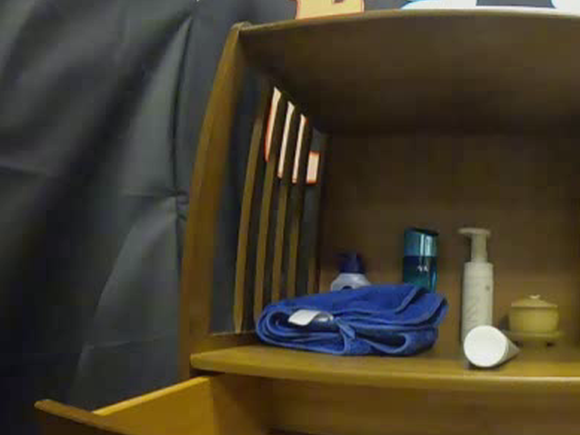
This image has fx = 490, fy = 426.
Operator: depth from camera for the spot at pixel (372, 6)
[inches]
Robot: Estimated at 58.3 in.
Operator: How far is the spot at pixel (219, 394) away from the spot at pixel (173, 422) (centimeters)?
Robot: ~8.9 cm
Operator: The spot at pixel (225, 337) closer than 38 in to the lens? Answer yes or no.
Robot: Yes
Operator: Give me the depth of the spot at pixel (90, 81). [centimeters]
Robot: The depth is 118.0 cm.
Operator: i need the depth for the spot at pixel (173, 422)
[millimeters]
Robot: About 410 mm from the camera.
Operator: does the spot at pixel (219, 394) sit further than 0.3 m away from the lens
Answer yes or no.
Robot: Yes
